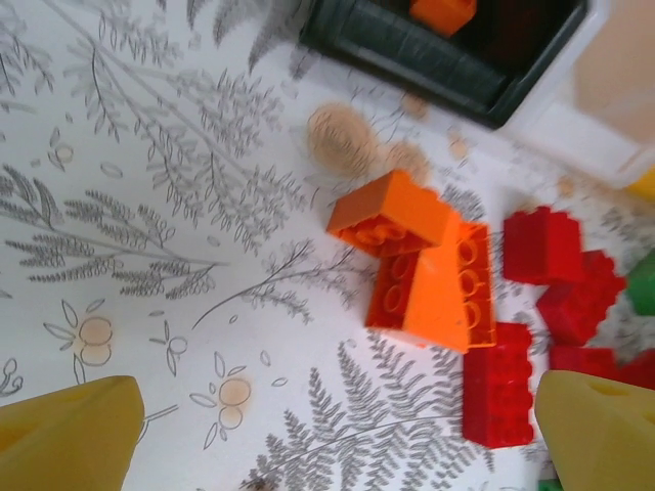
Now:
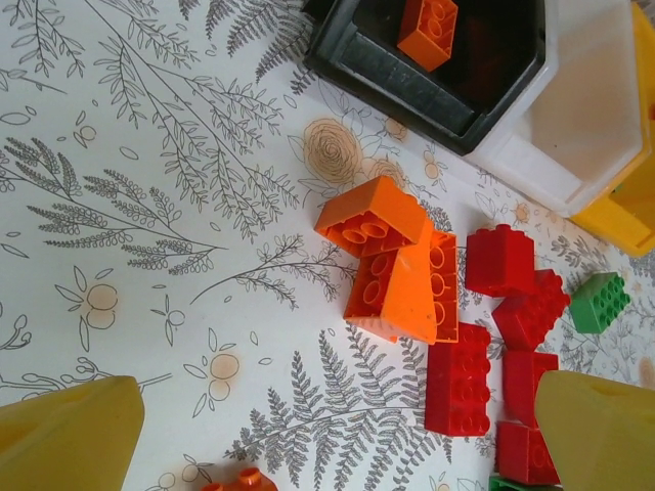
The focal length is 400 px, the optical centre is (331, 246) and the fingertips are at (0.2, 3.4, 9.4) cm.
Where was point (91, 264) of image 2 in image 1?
[81, 297]
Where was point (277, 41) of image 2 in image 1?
[271, 18]
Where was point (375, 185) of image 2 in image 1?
[387, 184]
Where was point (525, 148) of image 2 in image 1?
[567, 115]
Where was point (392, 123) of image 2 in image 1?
[410, 99]
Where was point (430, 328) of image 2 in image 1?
[460, 336]
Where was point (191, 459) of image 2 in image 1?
out of view
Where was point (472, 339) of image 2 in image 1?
[511, 339]
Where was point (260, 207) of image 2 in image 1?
[263, 213]
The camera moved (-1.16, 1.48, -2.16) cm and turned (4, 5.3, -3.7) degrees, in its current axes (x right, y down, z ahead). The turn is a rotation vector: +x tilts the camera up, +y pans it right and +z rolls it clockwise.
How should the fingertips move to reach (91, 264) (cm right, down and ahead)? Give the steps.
In image 1: (81, 297)
Lens distortion: small
Corrected for the turn = (81, 297) rotated by (-4, -5.3, 3.7) degrees = (19, 311)
Parallax in x = 19 - 91 = -72 px
Pixels from centre = 19 - 331 = -312 px
Depth = (focal length · move right - pixels from centre · move ahead) / parallax = (400 · (-1.16) - (-312) · (-2.16)) / (-72) = (-464 - 673.92) / (-72) = -1137.92 / (-72) = 15.8 cm
Right of the camera = (x - centre x) · depth / focal length = (91 - 331) · 15.8 / 400 = -9.5 cm
Down from the camera = (y - centre y) · depth / focal length = (264 - 246) · 15.8 / 400 = 0.7 cm
Offset = (right, down, depth) - fingertips = (-9.5, 0.7, 15.8) - (0.2, 3.4, 9.4) = (-9.7, -2.7, 6.4) cm
Would the fingertips close on that exact spot? no
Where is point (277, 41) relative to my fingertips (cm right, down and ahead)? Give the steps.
In image 1: (271, 18)
Lens distortion: small
Corrected for the turn = (271, 18) rotated by (-4, -5.3, 3.7) degrees = (249, 46)
Parallax in x = 249 - 277 = -28 px
Pixels from centre = 249 - 331 = -82 px
Depth = (focal length · move right - pixels from centre · move ahead) / parallax = (400 · (-1.16) - (-82) · (-2.16)) / (-28) = (-464 - 177.12) / (-28) = -641.12 / (-28) = 22.9 cm
Right of the camera = (x - centre x) · depth / focal length = (277 - 331) · 22.9 / 400 = -3.1 cm
Down from the camera = (y - centre y) · depth / focal length = (41 - 246) · 22.9 / 400 = -11.7 cm
Offset = (right, down, depth) - fingertips = (-3.1, -11.7, 22.9) - (0.2, 3.4, 9.4) = (-3.3, -15.1, 13.5) cm
Would the fingertips close on that exact spot? no
